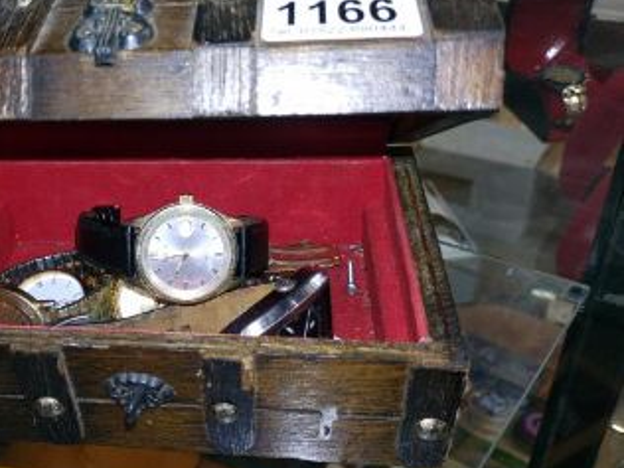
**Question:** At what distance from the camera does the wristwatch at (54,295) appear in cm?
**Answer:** 42.6

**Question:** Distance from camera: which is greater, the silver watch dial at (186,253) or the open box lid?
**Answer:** silver watch dial

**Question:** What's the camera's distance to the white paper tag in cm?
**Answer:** 33.3

